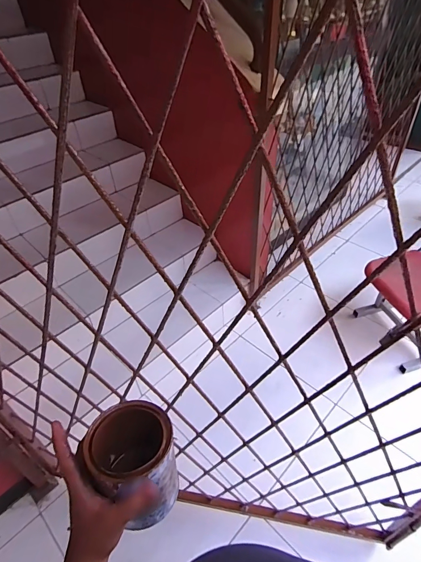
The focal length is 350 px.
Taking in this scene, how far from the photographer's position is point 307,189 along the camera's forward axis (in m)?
1.99

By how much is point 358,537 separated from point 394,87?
2362 millimetres

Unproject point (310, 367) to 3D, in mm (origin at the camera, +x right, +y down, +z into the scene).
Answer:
(468, 404, 1622)

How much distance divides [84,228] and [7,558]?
1.41m

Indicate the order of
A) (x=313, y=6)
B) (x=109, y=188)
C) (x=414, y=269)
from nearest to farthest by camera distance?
1. (x=313, y=6)
2. (x=414, y=269)
3. (x=109, y=188)

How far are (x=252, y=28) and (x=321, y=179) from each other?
0.90 m

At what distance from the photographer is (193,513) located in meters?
1.40

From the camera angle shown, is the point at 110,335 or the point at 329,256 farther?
the point at 329,256

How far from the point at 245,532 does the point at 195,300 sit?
3.893ft

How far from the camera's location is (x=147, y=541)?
135.1cm

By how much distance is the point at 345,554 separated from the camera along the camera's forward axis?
3.983 feet

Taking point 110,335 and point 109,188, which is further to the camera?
point 109,188

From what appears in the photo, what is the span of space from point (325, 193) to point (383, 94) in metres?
0.70

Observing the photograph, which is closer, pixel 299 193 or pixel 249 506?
pixel 249 506

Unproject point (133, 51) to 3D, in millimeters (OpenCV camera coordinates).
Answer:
(-314, -935, 1410)

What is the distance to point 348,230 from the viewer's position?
2.70 m

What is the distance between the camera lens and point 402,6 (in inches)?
69.70

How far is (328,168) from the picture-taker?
2.02 metres

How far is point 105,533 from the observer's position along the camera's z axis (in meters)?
0.39

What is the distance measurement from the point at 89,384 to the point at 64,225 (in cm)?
96.2

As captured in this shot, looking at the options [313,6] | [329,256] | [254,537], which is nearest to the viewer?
[254,537]

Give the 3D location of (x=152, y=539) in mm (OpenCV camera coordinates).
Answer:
(-230, 1018, 1364)

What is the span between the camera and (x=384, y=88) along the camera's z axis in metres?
2.08
